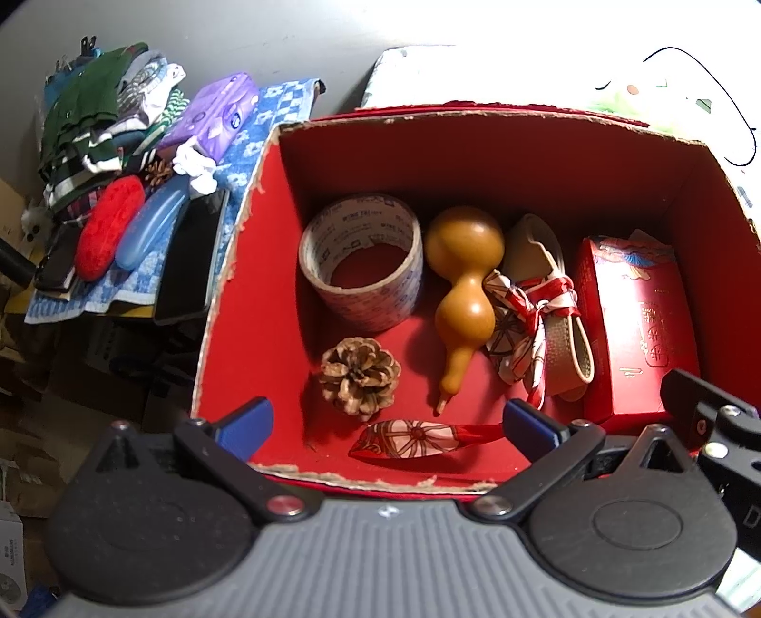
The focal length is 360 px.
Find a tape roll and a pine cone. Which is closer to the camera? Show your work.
Tape roll: pixel (362, 266), depth ~ 28.8 cm
Pine cone: pixel (359, 378), depth ~ 20.8 cm
Depths: 20.8 < 28.8
Closer to the camera: pine cone
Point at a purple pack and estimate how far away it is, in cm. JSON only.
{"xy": [219, 114], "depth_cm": 38.6}
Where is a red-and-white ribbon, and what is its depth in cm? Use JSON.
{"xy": [533, 304], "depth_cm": 22.3}
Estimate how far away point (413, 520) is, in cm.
5.8
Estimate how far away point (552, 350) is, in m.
0.202
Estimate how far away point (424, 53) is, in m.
0.440
